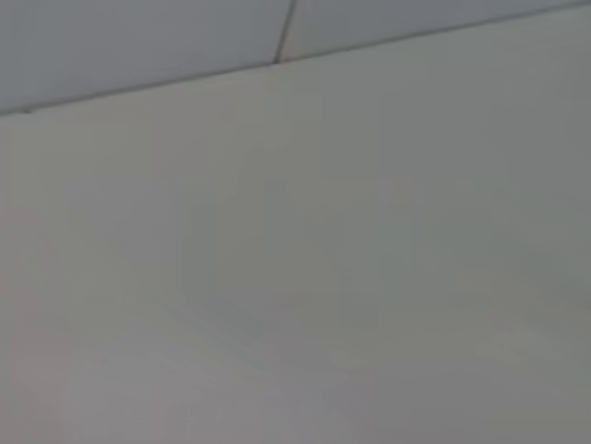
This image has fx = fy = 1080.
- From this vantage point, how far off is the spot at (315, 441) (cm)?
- 36.2 centimetres
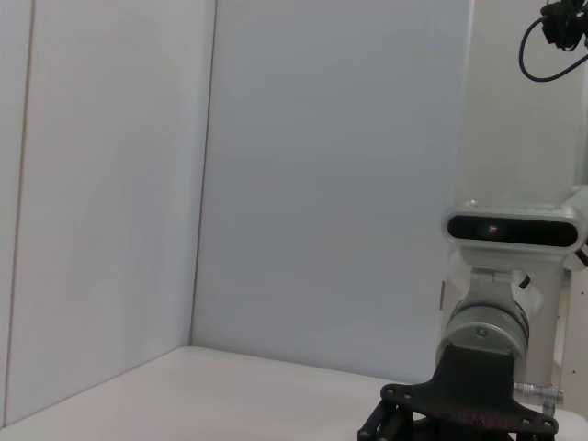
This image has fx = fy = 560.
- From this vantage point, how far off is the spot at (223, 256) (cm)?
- 84.6 centimetres
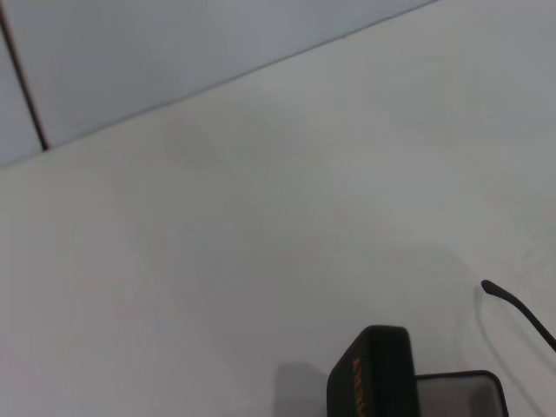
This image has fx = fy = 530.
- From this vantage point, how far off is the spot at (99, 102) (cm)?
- 51.7 centimetres
